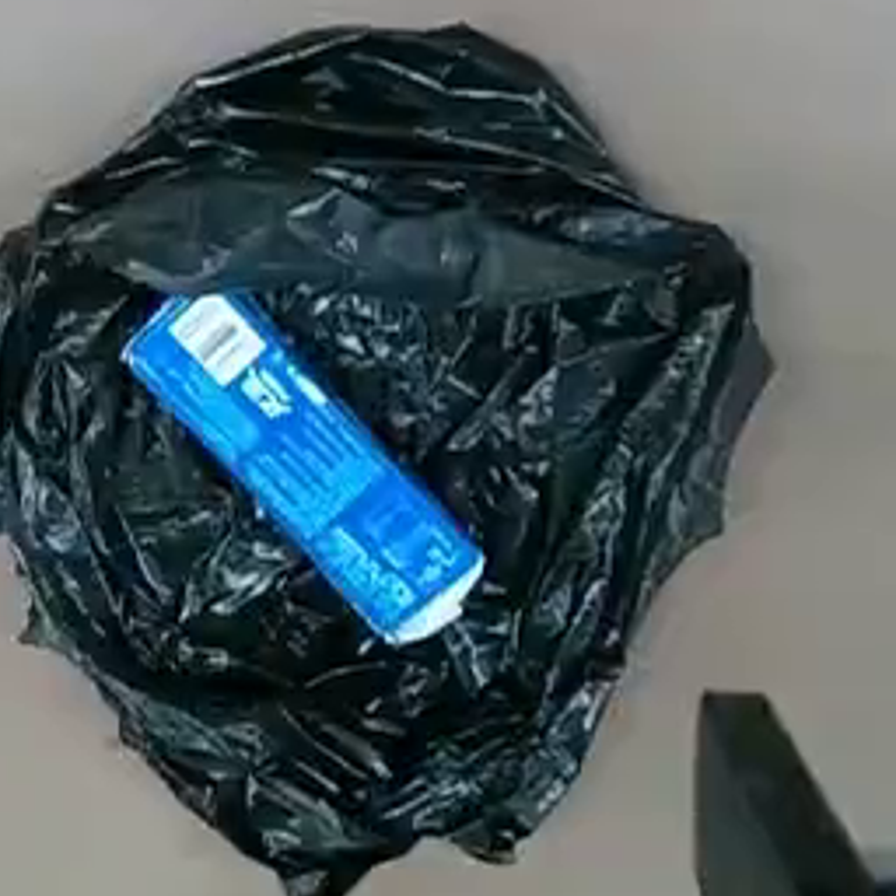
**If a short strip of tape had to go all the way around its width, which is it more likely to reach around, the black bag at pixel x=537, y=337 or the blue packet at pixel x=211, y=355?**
the blue packet

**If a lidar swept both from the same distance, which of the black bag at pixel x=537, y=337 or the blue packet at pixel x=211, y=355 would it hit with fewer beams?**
the blue packet

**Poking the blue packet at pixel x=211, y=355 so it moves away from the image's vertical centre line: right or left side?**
right

